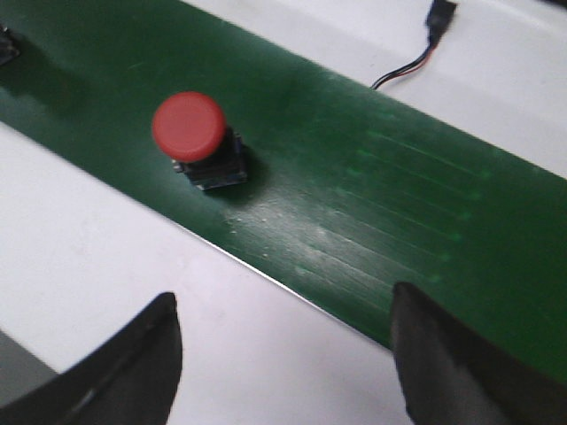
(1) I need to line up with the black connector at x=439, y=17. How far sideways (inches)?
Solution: 4.9 in right
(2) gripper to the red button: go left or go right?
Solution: left
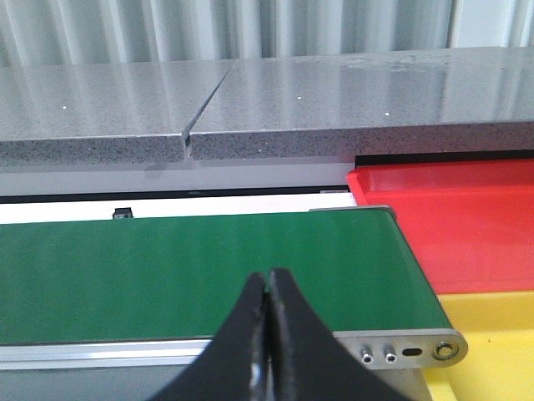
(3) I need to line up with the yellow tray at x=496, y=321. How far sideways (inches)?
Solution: 7.1 in right
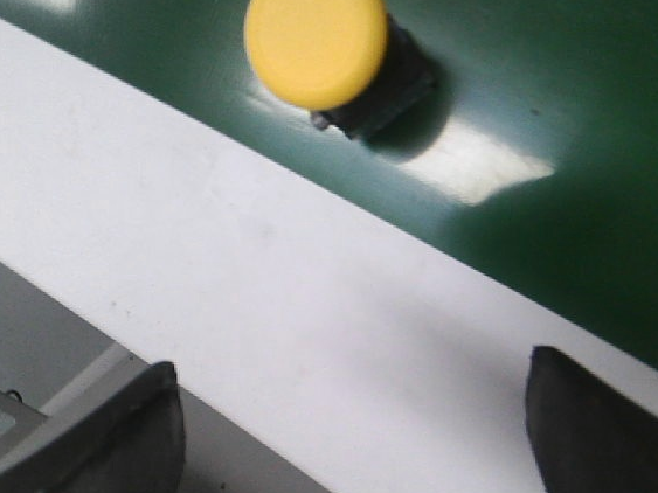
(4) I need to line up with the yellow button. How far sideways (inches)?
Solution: 0.4 in left
